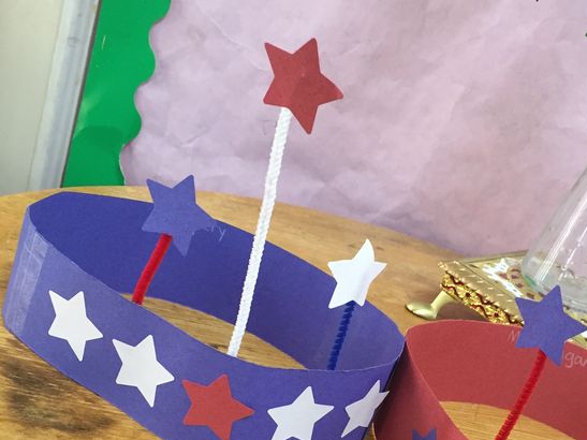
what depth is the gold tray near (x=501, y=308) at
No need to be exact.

80 cm

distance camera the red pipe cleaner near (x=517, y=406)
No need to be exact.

62 cm

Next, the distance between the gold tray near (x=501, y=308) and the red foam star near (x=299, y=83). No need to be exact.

27 cm

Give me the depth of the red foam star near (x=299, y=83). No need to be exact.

57 cm

